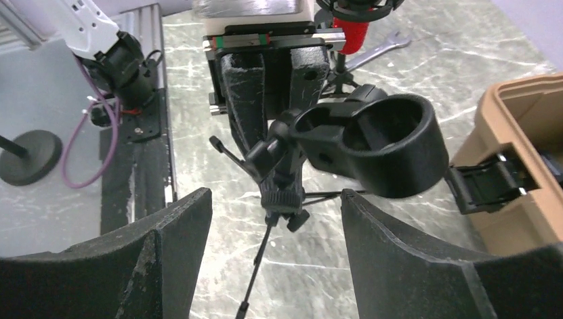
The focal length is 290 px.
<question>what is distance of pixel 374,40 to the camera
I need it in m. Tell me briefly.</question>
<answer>I'd estimate 0.59 meters.</answer>
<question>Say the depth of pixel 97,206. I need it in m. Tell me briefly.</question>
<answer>Maybe 0.48 meters.</answer>
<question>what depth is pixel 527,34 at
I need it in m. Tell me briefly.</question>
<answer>The camera is 0.56 meters from pixel 527,34.</answer>
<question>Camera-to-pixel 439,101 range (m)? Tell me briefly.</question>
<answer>Estimated at 0.51 meters.</answer>
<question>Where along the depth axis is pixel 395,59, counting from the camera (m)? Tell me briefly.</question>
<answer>0.57 meters, roughly.</answer>
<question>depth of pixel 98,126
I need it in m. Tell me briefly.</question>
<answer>The depth is 0.56 meters.</answer>
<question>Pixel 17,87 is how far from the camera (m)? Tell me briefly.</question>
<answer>Around 0.64 meters.</answer>
